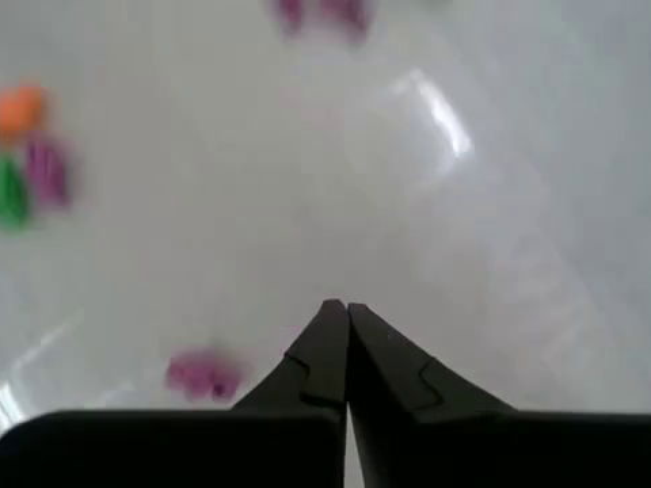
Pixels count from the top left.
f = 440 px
Question: Of point column 484, row 65 and point column 31, row 110, which sits deeper in the scene?
Answer: point column 31, row 110

Question: From where the camera is, is point column 56, row 121 the more distant one compared to point column 549, row 363?
Answer: yes

Question: how far away is point column 110, row 216 from the camera in this shot
Report lengths in centimeters.
Answer: 22.5

Question: How far into the scene is point column 255, row 92, counting from the camera? Report lengths in centimeters.
Answer: 21.4

Question: What's the depth to point column 22, row 72? Report lengths in centimeters.
Answer: 23.1

Question: I need the actual distance from point column 484, row 65 to point column 110, row 216, not the on-screen one. Report lengths in centimeters.
Answer: 19.8

